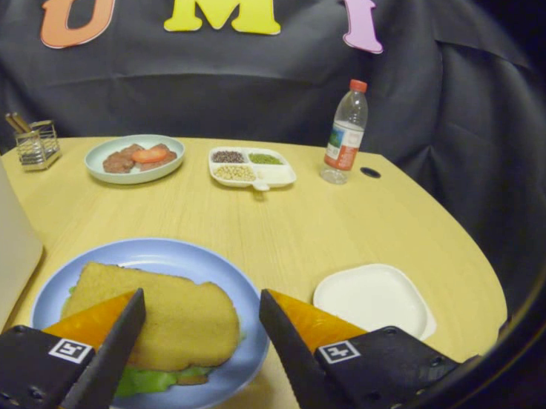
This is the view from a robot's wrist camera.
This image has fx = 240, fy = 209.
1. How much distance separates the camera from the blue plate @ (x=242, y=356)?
approximately 14.5 cm
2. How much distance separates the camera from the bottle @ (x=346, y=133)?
approximately 41.8 cm
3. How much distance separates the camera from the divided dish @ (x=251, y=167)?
approximately 44.4 cm
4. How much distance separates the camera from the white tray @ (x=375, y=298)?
approximately 24.1 cm
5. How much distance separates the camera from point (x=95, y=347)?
approximately 5.9 cm
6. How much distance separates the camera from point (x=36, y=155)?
approximately 29.1 cm
